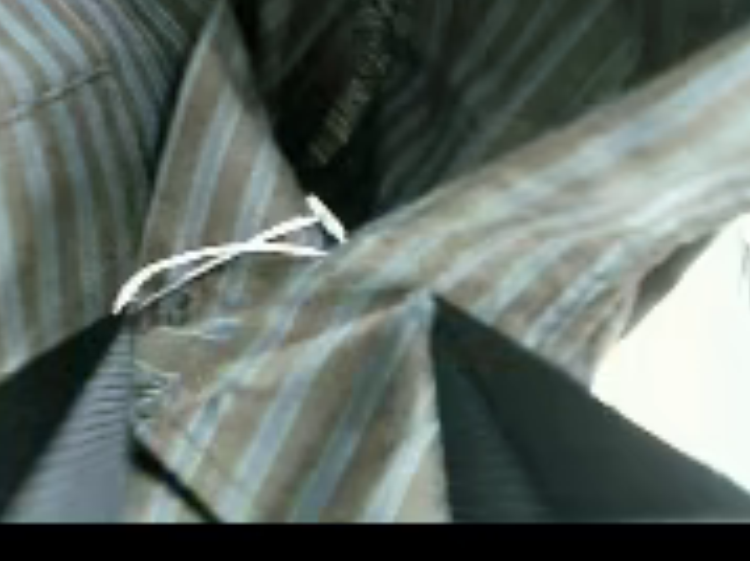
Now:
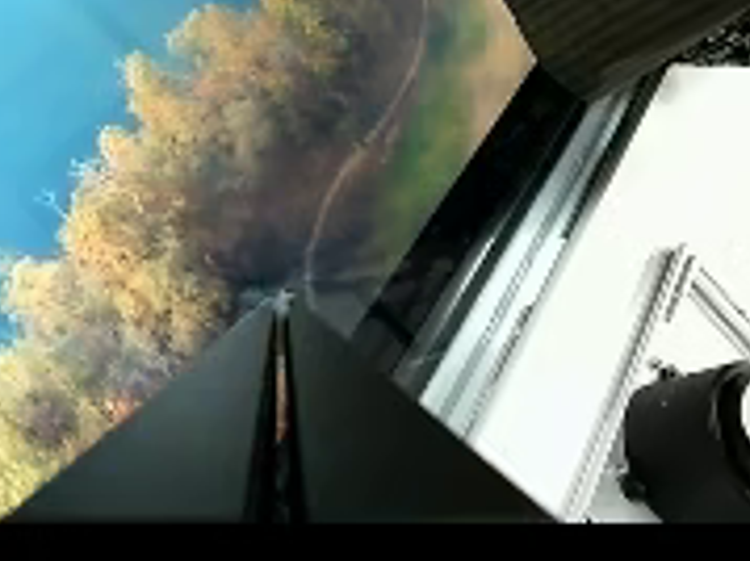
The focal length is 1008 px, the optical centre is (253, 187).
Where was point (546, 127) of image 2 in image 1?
out of view
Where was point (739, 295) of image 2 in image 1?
out of view
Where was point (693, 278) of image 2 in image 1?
out of view
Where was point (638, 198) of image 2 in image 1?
out of view
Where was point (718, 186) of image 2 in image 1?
out of view
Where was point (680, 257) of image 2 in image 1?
out of view
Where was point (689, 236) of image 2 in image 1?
out of view
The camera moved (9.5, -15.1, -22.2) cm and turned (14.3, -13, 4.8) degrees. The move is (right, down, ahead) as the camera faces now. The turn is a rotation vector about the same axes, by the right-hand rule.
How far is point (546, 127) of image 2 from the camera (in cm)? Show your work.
In image 1: out of view, so can't triangulate
Estimated depth ~ 75.6 cm
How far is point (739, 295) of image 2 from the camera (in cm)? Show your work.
In image 1: out of view, so can't triangulate
Estimated depth ~ 81.0 cm
